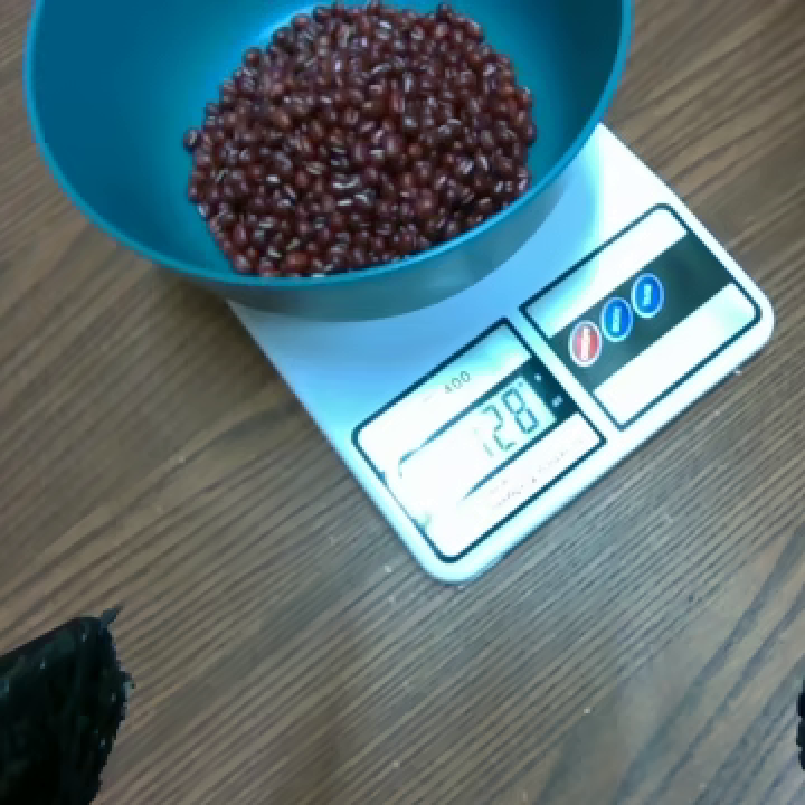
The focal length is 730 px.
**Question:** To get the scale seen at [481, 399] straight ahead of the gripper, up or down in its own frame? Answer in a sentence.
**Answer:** For pointing at the scale seen at [481, 399], the required vertical shift in the gripper frame is down.

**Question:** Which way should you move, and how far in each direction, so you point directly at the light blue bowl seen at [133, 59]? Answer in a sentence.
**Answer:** 11.1 centimetres left and 7.0 centimetres up should do it.

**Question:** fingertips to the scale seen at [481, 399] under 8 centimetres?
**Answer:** no

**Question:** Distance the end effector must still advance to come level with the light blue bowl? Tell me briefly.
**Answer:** Roughly 18.8 centimetres.

